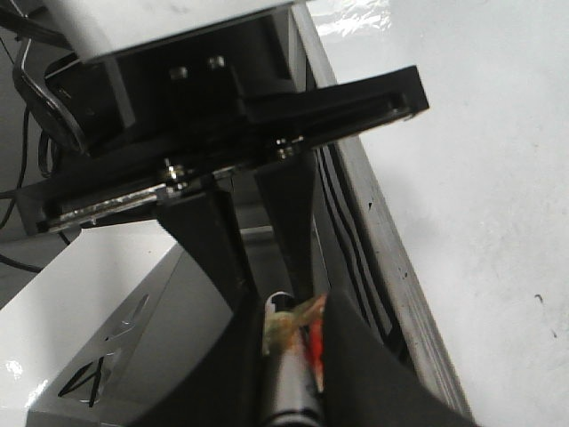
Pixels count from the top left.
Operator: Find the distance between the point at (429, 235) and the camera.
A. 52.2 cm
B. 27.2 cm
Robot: B
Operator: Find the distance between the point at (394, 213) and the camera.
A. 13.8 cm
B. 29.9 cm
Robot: B
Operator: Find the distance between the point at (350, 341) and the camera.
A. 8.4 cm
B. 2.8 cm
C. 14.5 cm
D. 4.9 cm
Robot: A
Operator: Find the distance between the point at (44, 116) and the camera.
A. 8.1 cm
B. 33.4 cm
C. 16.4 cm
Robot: B
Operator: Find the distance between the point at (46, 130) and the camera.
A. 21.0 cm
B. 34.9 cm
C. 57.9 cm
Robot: B
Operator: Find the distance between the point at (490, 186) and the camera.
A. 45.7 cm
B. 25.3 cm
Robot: B
